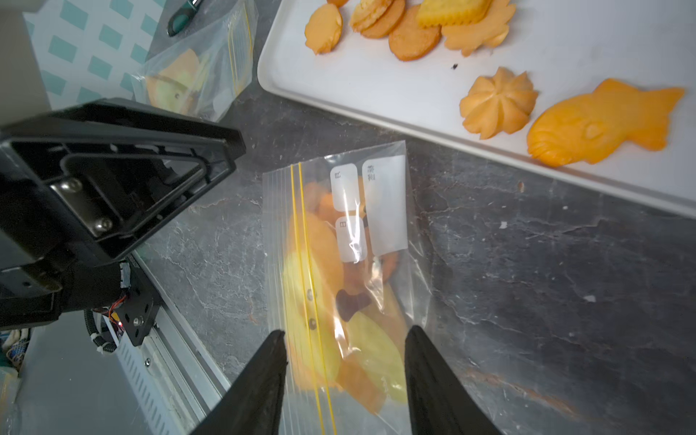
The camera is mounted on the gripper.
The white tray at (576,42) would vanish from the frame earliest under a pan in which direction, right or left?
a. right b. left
b. left
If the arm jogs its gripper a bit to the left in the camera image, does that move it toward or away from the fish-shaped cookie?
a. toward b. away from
b. away from
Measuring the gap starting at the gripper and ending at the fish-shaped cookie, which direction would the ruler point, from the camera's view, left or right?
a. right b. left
a. right
